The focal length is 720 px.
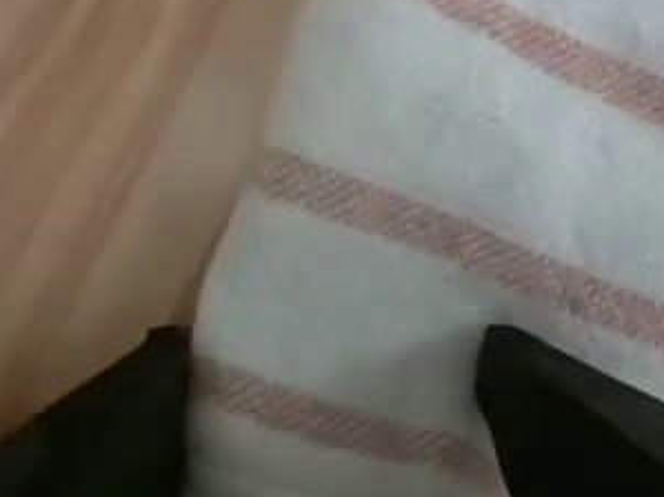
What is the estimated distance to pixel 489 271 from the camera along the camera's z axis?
0.105 meters

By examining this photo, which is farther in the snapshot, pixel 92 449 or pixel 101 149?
pixel 101 149

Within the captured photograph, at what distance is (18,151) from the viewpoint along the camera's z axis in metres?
0.101

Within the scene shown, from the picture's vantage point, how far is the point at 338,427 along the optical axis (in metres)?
0.102

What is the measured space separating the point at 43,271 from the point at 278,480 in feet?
0.147

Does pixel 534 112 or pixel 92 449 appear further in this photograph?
pixel 534 112

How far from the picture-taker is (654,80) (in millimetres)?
109

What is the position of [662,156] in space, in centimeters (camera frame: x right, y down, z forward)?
(4.9, -1.4, 10.9)

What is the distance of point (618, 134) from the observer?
108 millimetres

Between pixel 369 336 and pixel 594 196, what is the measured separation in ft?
0.127

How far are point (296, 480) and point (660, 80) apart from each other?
7.9 centimetres

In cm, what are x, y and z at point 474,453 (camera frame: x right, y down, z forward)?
(2.0, 3.0, 10.6)

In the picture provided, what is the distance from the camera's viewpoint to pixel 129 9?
10.2 cm

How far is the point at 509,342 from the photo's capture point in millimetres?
103

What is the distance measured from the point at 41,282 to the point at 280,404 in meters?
0.039

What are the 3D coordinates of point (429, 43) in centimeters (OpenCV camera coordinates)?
(1.4, -2.9, 10.2)

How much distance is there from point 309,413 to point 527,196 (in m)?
0.044

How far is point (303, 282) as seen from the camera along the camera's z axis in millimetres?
101

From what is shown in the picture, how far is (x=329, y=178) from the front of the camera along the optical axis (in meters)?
0.101

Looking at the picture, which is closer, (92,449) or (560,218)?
(92,449)

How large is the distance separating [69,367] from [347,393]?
4.0cm
